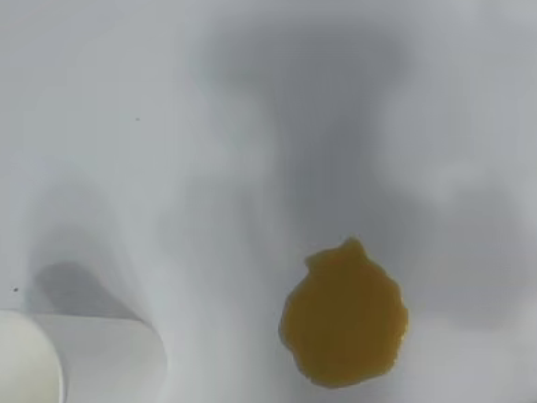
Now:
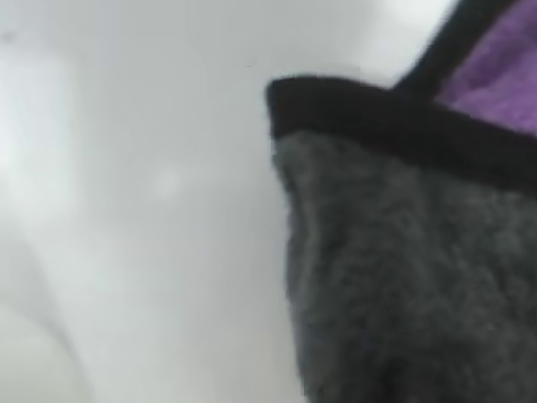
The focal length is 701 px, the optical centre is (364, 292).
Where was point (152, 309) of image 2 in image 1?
[173, 316]
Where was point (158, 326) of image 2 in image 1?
[175, 323]
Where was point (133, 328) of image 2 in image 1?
[166, 324]
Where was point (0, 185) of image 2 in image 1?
[119, 274]
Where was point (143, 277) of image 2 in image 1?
[170, 305]
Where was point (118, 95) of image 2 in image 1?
[160, 237]
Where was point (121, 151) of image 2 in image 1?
[161, 258]
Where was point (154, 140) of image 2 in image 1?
[173, 253]
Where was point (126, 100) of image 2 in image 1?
[163, 239]
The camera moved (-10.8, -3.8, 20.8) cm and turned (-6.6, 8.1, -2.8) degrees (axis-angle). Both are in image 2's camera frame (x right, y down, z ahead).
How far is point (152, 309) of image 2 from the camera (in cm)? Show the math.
Match in image 1: (173, 316)
Lens distortion: small
Corrected for the turn = (173, 316) rotated by (6.6, -8.1, 2.8) degrees = (62, 222)
Parallax in x = 62 - 152 = -90 px
Pixels from centre = 62 - 364 = -302 px
Depth = (focal length * move right - pixels from centre * move ahead) / parallax = (701 * (-10.8) - (-302) * 20.8) / (-90) = (-7570.8 - (-6281.6)) / (-90) = -1289.2 / (-90) = 14.3 cm
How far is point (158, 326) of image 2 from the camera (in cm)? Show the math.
Match in image 1: (175, 323)
Lens distortion: small
Corrected for the turn = (175, 323) rotated by (6.6, -8.1, 2.8) degrees = (64, 229)
Parallax in y = 229 - 326 = -97 px
Pixels from centre = 229 - 292 = -63 px
Depth = (focal length * move down - pixels from centre * move ahead) / parallax = (701 * (-3.8) - (-63) * 20.8) / (-97) = (-2663.8 - (-1310.4)) / (-97) = -1353.4 / (-97) = 14.0 cm
